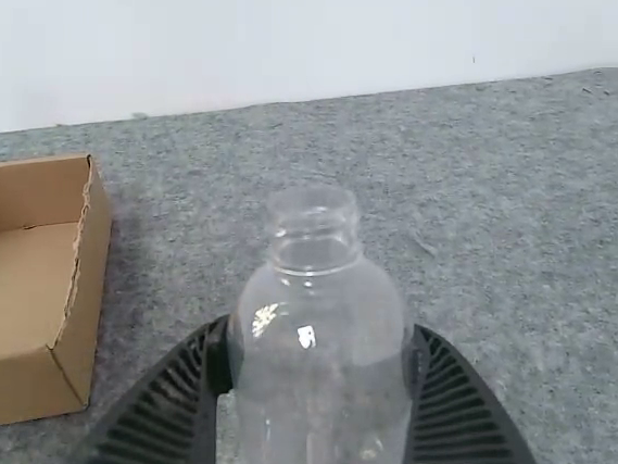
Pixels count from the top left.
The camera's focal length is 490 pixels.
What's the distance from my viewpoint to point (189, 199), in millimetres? 347 millimetres.
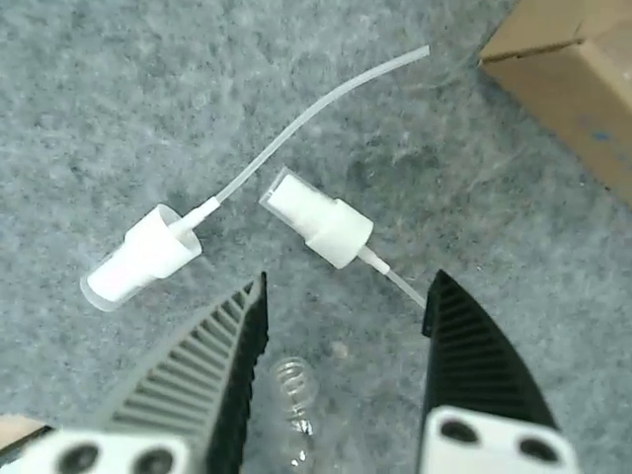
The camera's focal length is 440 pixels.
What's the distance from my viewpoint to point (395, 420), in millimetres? 213 millimetres.
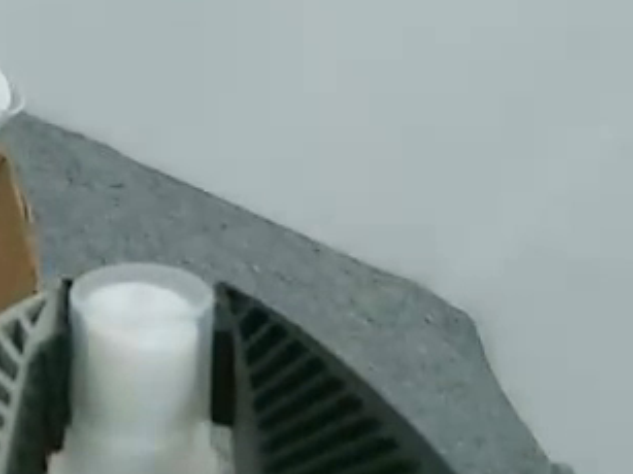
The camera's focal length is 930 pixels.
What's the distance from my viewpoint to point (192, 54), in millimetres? 562 millimetres.
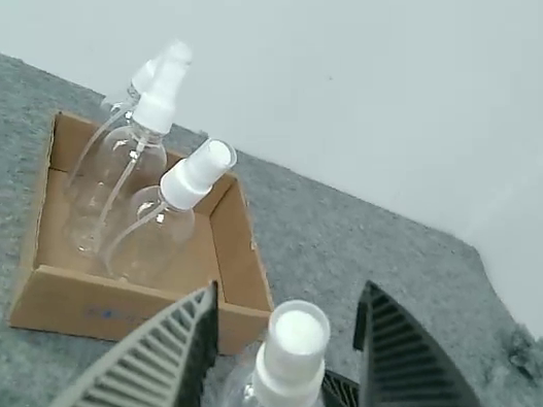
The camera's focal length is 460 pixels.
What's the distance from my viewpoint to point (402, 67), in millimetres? 542 millimetres.
